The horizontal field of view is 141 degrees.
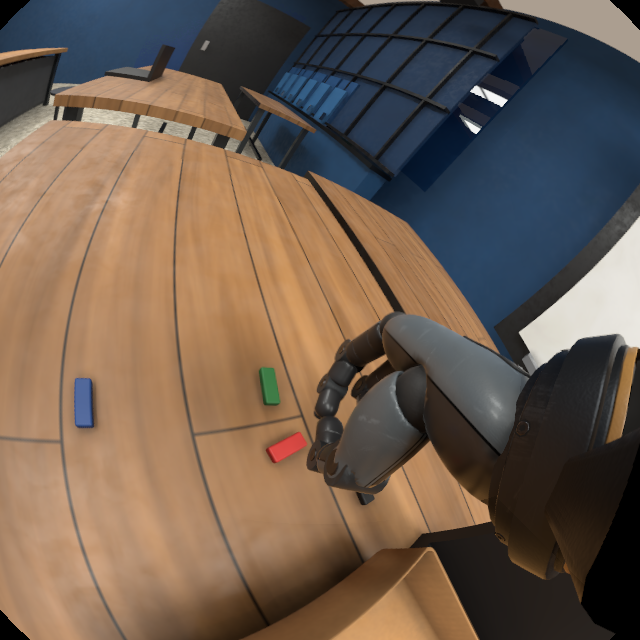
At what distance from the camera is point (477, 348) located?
0.246 ft

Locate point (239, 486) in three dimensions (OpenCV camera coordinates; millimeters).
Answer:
(-58, 120, 155)

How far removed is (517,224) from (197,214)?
6.304 feet

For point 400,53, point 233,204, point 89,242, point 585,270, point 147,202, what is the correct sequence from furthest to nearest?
point 400,53 → point 585,270 → point 233,204 → point 147,202 → point 89,242

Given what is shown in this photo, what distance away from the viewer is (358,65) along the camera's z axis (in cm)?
195.8

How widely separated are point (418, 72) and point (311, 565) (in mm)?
2823

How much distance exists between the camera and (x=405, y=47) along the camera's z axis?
4.802 ft

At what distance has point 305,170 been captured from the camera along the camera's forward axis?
2.410m

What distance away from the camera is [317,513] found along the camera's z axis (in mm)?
171

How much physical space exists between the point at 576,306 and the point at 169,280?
160.5cm

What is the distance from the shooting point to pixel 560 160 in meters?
1.003

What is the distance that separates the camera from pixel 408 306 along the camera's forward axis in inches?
20.11

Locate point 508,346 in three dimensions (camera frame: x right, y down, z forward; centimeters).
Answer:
(108.2, 15.2, 121.7)

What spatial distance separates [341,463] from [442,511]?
0.266 meters

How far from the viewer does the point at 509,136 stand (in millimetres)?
1272

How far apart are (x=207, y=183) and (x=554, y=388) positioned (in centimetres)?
47.9

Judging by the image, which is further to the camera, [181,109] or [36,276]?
[181,109]

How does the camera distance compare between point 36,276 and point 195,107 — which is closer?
point 36,276

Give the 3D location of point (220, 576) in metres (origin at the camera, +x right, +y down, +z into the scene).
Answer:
(-0.066, 0.169, 0.102)

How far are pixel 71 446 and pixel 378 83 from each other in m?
2.976

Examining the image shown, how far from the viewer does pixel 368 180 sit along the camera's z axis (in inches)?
72.00

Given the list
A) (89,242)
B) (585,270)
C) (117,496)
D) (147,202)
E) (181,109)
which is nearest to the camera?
(117,496)

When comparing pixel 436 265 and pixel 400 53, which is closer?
pixel 436 265
